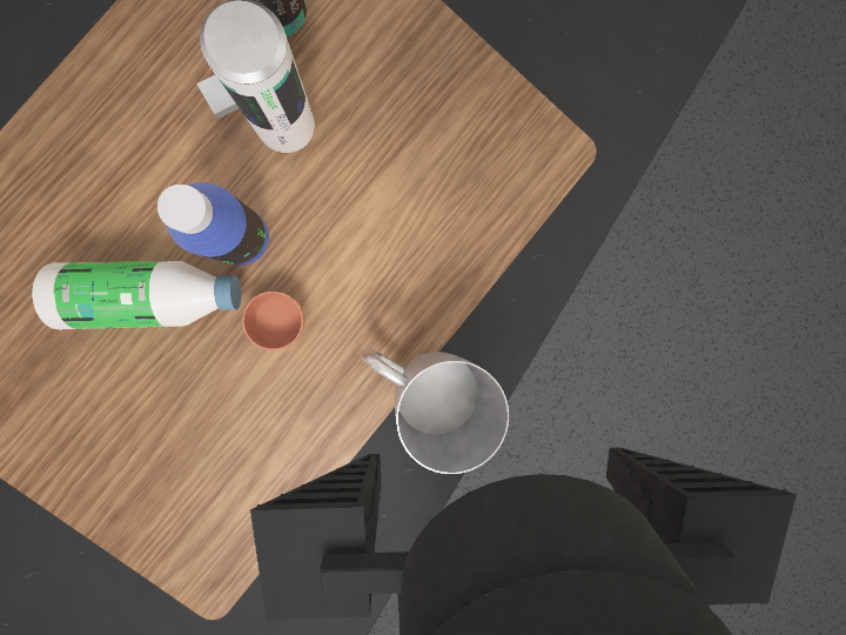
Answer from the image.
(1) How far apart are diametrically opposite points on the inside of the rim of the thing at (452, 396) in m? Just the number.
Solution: 0.085
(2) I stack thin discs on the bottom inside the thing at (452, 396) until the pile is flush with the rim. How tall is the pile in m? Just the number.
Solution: 0.091
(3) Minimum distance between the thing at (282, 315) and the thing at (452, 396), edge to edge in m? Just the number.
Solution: 0.059
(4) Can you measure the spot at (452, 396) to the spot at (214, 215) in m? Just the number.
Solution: 0.260
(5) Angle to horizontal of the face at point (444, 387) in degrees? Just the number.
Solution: 0
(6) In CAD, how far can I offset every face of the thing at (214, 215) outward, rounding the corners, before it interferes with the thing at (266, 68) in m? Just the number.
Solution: 0.059
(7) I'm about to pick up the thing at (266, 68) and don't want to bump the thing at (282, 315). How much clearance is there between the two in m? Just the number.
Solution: 0.129
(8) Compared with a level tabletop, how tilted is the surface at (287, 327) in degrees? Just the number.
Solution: 0
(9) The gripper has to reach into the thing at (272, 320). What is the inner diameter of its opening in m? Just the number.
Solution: 0.049
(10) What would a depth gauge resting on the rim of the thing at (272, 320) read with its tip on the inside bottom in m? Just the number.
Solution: 0.025
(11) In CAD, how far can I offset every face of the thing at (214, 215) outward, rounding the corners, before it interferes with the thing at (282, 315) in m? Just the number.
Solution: 0.033
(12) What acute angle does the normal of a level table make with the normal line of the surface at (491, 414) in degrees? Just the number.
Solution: 89
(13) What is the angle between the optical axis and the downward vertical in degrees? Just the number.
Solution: 6
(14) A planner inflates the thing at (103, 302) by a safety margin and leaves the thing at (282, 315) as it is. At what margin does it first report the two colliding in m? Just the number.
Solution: 0.006
